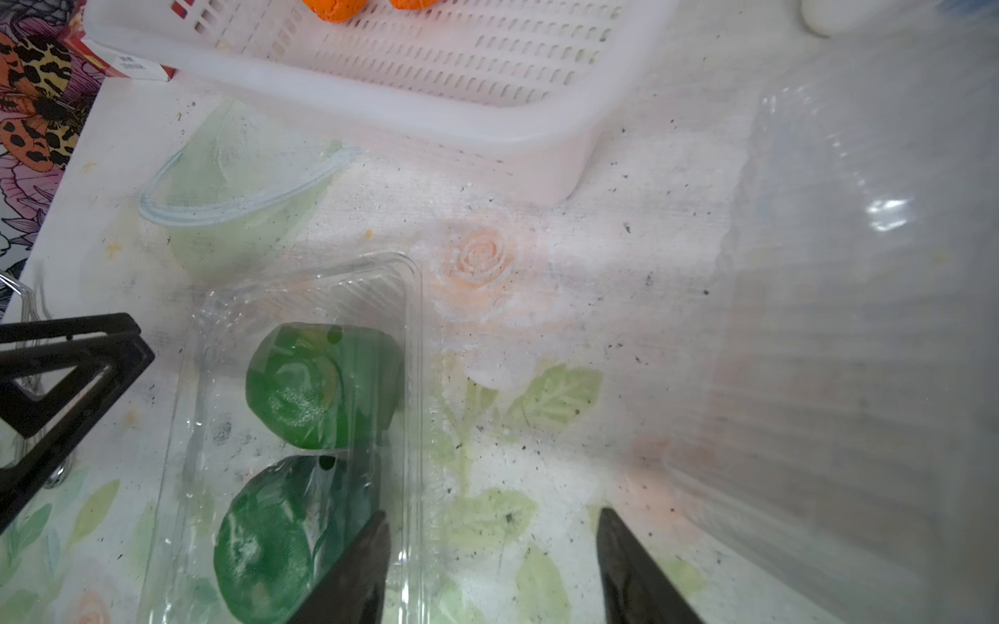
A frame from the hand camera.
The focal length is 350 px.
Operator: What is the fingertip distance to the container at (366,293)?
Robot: 17.8 cm
